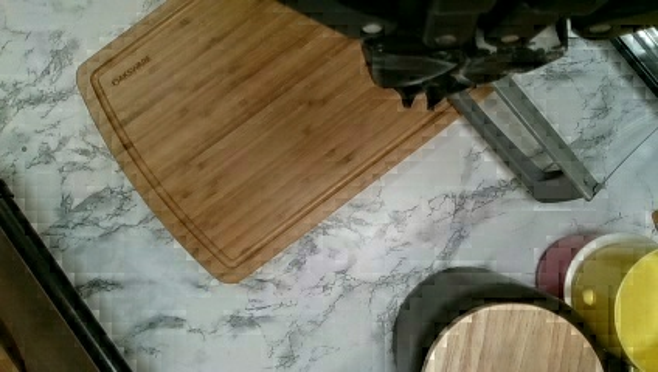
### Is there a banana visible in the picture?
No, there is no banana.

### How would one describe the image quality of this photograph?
Somewhat soft, with visible compression artifacts.

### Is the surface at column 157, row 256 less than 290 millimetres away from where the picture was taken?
no

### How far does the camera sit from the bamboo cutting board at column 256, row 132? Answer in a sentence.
The bamboo cutting board at column 256, row 132 sits about 520 millimetres away.

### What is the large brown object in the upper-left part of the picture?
It is a wooden cutting board.

